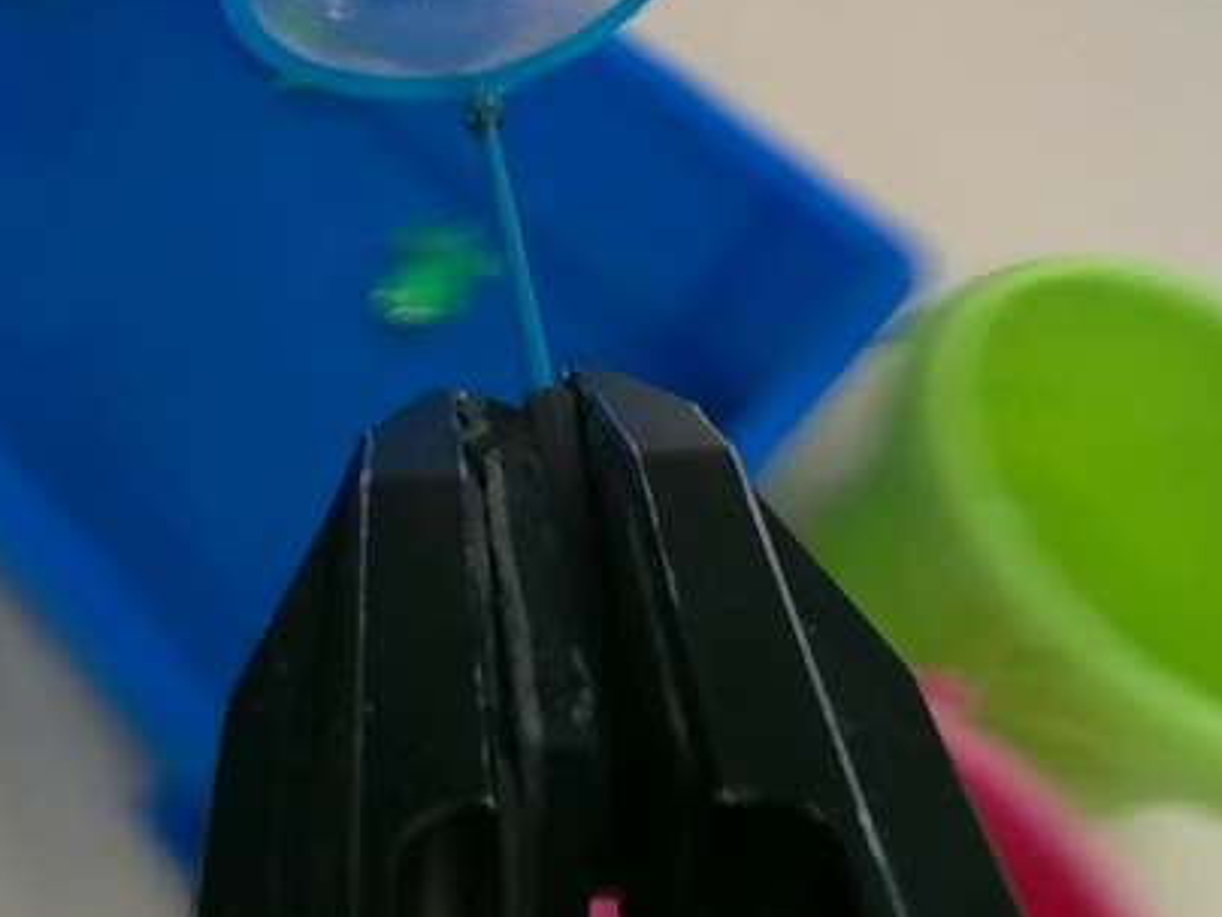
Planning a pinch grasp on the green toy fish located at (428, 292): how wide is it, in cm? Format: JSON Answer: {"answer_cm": 2.2}
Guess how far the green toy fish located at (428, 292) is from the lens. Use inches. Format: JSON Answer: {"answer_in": 11.6}
